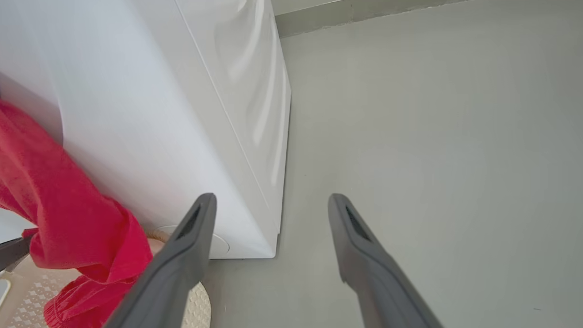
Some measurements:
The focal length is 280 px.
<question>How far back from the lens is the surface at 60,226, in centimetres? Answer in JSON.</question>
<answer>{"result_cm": 23.5}</answer>
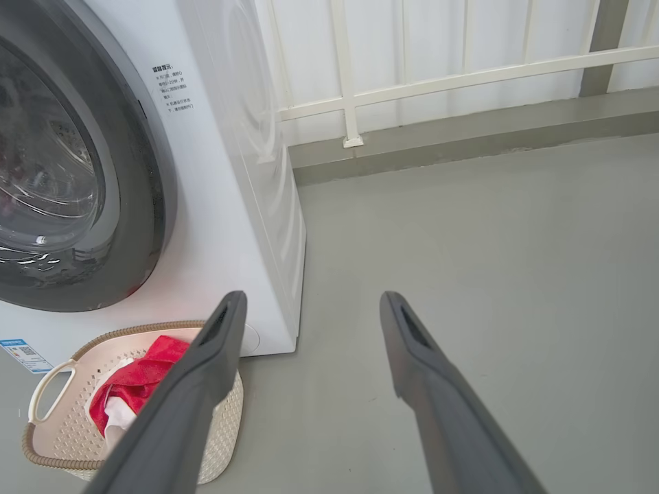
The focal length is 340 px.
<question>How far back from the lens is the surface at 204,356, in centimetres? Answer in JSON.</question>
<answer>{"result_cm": 7.7}</answer>
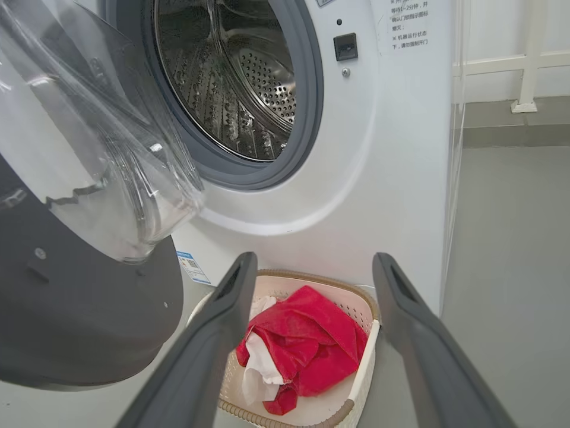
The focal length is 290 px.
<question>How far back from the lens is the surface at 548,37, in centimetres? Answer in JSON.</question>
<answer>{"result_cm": 90.5}</answer>
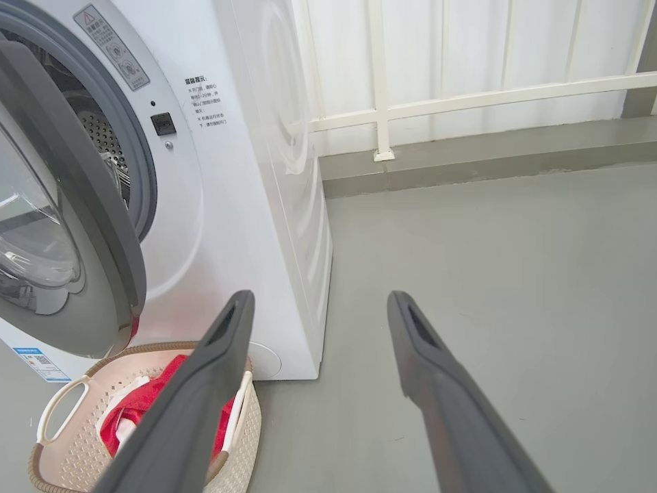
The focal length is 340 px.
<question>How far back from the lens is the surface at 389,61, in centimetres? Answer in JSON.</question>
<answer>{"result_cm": 123.8}</answer>
